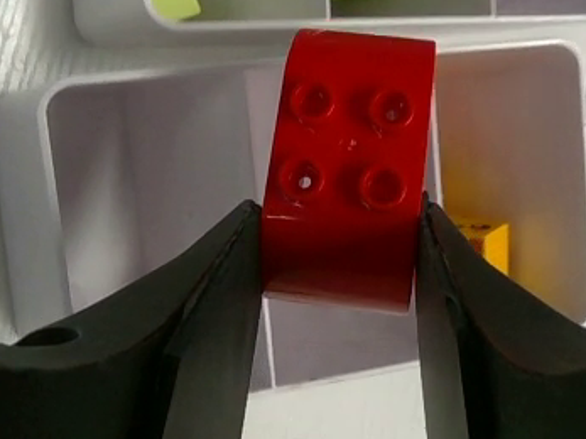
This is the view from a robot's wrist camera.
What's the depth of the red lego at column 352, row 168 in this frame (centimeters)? 13 cm
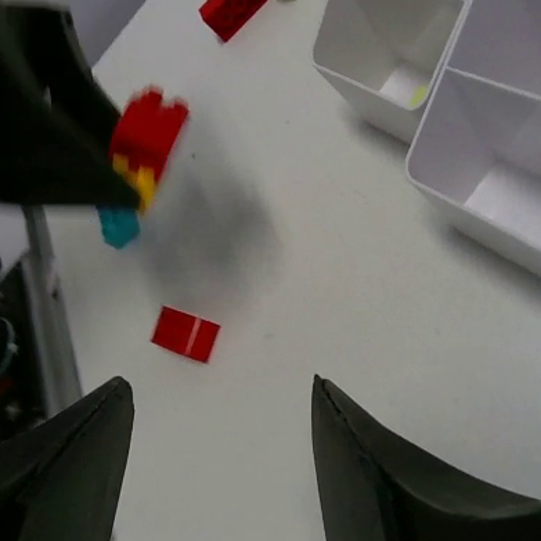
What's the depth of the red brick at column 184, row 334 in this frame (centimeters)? 42 cm
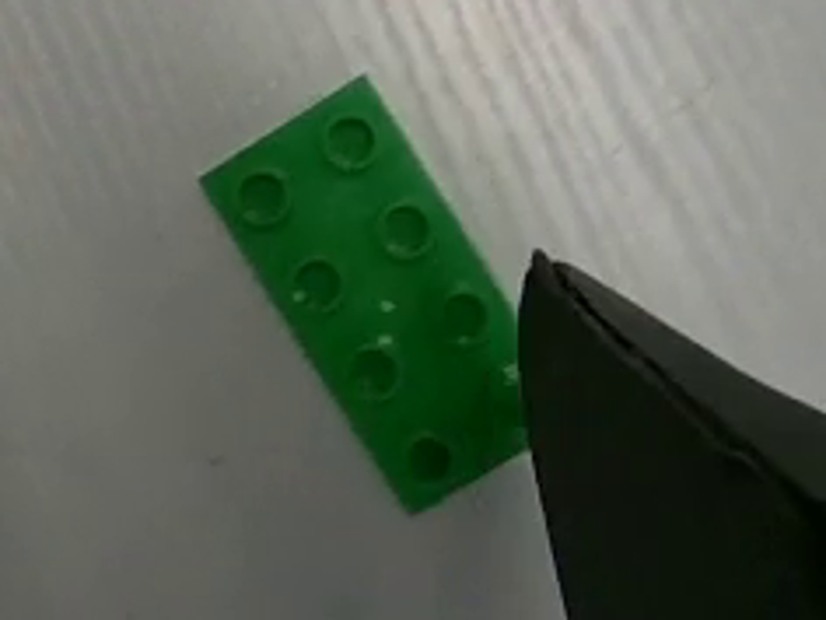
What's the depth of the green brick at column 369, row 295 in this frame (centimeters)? 22 cm
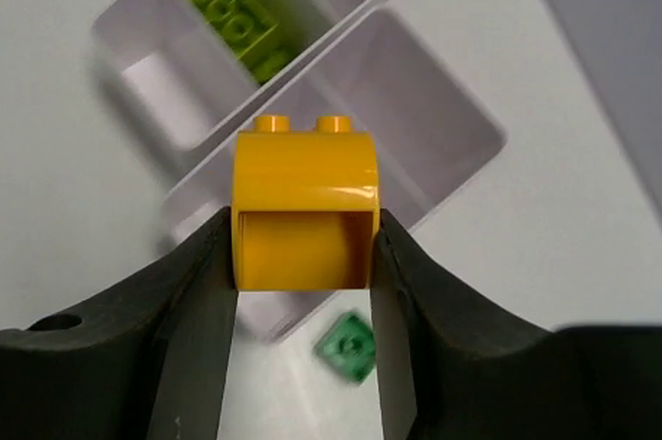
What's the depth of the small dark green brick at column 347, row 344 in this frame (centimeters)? 35 cm
